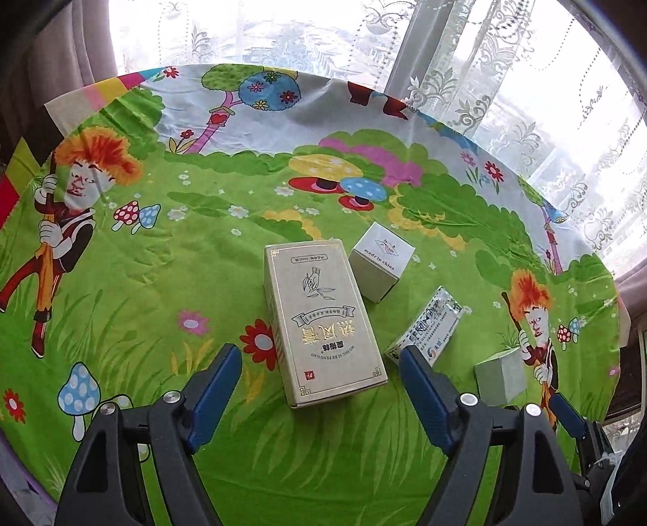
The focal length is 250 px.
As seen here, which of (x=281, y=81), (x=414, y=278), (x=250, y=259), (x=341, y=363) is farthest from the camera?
(x=281, y=81)

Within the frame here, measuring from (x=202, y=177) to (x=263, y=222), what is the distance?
0.10 metres

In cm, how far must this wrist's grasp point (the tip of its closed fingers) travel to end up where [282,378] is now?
4.3

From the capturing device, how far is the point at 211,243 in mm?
200

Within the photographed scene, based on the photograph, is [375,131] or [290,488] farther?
[375,131]

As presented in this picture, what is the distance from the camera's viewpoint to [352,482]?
0.433ft

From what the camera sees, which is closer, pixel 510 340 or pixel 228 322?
pixel 228 322

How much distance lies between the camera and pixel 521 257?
280 mm

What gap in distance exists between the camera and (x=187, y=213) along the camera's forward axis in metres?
0.21

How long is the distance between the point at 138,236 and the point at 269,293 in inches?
6.08

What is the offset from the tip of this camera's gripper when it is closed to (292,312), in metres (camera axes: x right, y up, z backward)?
(-0.014, 0.017, -0.002)

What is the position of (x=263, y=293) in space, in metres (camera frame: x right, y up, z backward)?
(-0.043, -0.011, -0.188)

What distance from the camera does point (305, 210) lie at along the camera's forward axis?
0.786 feet

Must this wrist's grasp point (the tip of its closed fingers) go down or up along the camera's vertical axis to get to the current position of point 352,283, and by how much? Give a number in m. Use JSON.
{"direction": "up", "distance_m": 0.032}

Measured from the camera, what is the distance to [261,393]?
154 mm

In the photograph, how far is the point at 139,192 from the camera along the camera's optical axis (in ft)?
0.69

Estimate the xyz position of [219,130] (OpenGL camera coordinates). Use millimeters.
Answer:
(-135, 203, -276)

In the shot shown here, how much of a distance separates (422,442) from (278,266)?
0.17m

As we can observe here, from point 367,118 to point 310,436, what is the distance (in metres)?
0.39

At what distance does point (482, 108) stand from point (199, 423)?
0.51 meters

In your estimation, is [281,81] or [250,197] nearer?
[250,197]

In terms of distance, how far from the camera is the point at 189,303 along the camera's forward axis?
0.17 m

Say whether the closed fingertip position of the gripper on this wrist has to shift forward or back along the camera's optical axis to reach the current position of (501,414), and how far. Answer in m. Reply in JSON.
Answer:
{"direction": "back", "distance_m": 0.069}

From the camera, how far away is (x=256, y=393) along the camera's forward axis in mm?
153

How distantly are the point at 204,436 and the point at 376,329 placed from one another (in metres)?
0.15

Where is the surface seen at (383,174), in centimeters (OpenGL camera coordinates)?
(8.2, 13.4, -29.1)

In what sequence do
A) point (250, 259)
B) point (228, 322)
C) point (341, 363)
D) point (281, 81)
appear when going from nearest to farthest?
point (341, 363) < point (228, 322) < point (250, 259) < point (281, 81)
